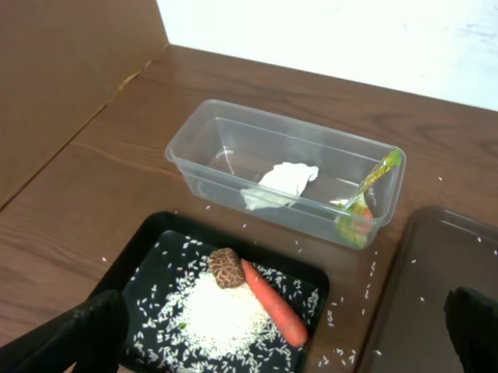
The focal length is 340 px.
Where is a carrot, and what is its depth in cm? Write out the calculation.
Position in the image: (282, 315)
Endpoints: (242, 262), (303, 344)
Size in the image = sqrt((303 - 242)**2 + (344 - 262)**2) = 102 px
Actual size ~ 13.0 cm
Depth = focal length * actual size / size in the image = 340 * 13.0 / 102 = 43.3 cm
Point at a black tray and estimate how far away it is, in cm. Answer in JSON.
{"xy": [154, 250], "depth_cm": 47.9}
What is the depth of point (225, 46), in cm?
75.5
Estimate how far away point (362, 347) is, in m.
0.406
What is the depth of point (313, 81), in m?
0.710
